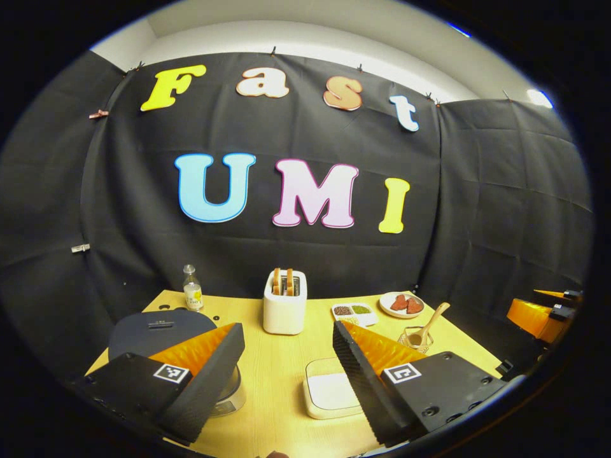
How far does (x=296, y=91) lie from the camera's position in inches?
29.58

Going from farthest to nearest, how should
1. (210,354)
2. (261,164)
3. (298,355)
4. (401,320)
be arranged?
(261,164) → (401,320) → (298,355) → (210,354)

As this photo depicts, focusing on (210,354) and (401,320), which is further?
(401,320)

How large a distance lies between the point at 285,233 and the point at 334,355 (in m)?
0.550

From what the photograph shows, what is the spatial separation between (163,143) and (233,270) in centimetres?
70.4

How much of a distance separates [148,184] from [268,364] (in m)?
0.872

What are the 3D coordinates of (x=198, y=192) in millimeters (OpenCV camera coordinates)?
(-423, -169, 724)

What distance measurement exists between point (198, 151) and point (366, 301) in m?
1.005

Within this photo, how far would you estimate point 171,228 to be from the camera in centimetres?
70.3

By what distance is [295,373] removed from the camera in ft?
1.267

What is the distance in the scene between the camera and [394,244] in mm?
938

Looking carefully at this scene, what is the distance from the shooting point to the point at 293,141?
788 millimetres

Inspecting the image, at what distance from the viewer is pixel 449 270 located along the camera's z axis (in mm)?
830

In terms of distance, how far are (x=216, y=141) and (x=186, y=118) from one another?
8.59 inches

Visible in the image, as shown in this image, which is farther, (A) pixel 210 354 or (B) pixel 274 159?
(B) pixel 274 159

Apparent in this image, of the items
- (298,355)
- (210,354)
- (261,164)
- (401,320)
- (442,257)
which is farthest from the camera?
(442,257)

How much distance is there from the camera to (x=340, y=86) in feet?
2.552

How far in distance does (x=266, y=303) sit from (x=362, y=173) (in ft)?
2.357

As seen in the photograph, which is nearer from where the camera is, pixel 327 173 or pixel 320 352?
pixel 320 352

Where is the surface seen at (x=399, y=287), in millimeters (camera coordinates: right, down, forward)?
(512, 351, 977)

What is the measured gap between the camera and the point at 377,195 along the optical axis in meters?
0.891

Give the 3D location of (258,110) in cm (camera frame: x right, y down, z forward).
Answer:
(-19.3, -59.2, 73.4)

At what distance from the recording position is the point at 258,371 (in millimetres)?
376
